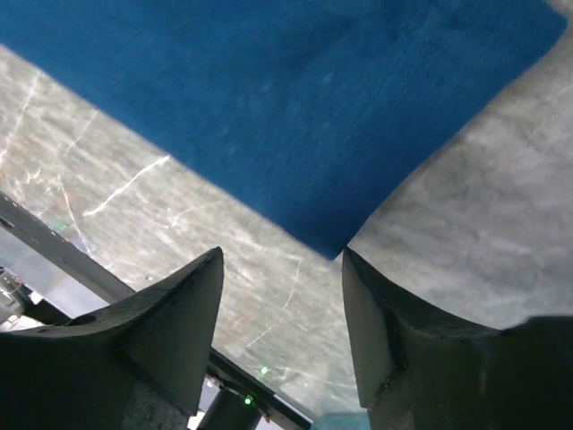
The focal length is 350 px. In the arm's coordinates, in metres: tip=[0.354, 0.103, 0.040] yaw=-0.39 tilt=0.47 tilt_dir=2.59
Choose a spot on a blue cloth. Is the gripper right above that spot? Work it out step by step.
Blue cloth: at (305, 105)
Going straight down, the gripper lands at: (304, 221)
Gap right in the image ≈ -0.002 m
Gap up in the image ≈ 0.057 m
Image right, in the arm's axes = (cos(yaw), sin(yaw)) = (cos(-0.39), sin(-0.39)) = (0.925, -0.380)
Image up, in the arm's axes = (-sin(yaw), cos(yaw)) = (0.380, 0.925)
Move = gap right × image right + gap up × image up = -0.002 × (0.925, -0.380) + 0.057 × (0.380, 0.925) = (0.020, 0.053) m
New position = tip + move = (0.354, 0.103) + (0.020, 0.053) = (0.374, 0.156) m
Distance to move = √(0.020² + 0.053²) = 0.057 m
Lined up (within 0.02 m)? 0.057 ≥ 0.02, so no
